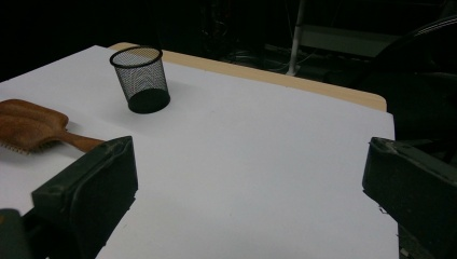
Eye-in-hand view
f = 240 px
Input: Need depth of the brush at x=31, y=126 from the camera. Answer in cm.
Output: 35.3
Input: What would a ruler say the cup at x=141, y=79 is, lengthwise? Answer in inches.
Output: 5.0
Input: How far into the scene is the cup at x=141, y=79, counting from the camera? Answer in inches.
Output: 15.6
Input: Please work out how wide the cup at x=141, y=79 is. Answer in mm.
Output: 75
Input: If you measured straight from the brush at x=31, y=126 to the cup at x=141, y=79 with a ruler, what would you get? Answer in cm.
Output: 17.7
